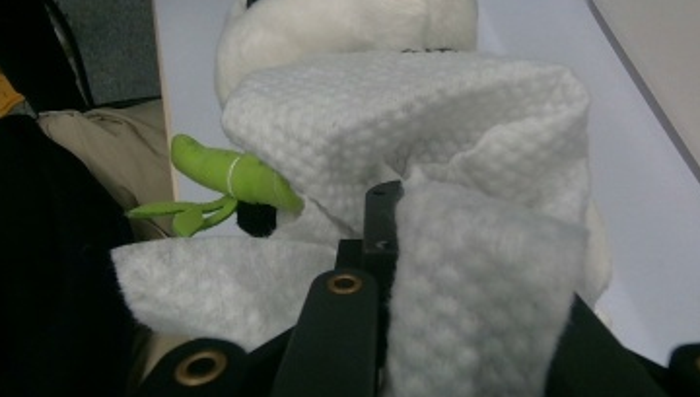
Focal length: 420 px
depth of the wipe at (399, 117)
3.8 inches
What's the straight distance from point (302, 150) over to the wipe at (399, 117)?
1.1 inches
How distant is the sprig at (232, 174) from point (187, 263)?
2.2 inches
